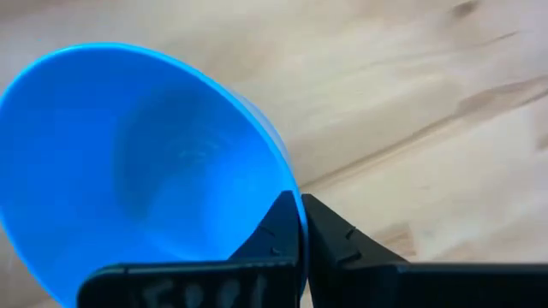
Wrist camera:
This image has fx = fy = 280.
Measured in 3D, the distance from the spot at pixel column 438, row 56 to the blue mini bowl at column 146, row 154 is nineteen centimetres.
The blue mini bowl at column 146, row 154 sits fourteen centimetres from the camera.
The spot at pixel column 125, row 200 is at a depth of fourteen centimetres.
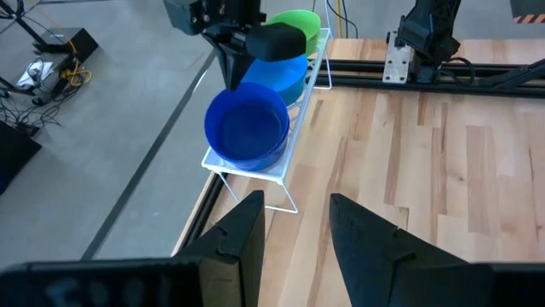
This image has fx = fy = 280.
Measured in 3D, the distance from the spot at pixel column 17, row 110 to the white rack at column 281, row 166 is three hundred twenty-four centimetres.
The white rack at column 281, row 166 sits thirty-nine centimetres from the camera.
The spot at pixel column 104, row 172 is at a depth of one hundred eighty-nine centimetres.
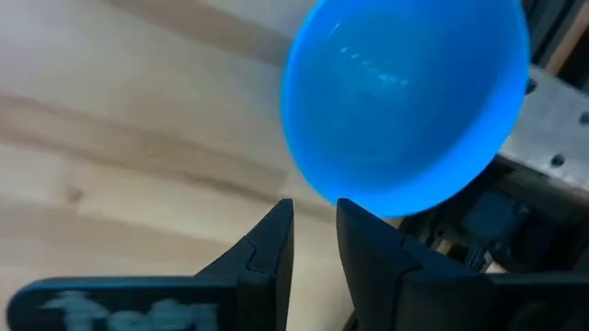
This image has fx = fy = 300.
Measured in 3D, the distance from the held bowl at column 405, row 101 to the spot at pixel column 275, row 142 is eight centimetres.
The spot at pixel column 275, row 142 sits eighteen centimetres from the camera.
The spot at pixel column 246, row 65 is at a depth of sixteen centimetres.
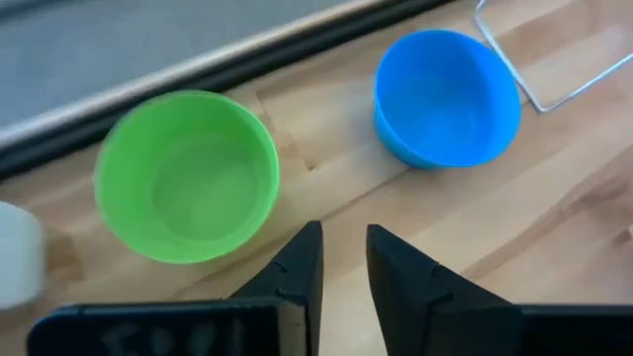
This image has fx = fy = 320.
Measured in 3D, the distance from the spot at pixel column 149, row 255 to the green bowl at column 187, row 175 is eight centimetres.
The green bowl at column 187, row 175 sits twenty-six centimetres from the camera.
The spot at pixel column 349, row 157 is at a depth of twenty-seven centimetres.
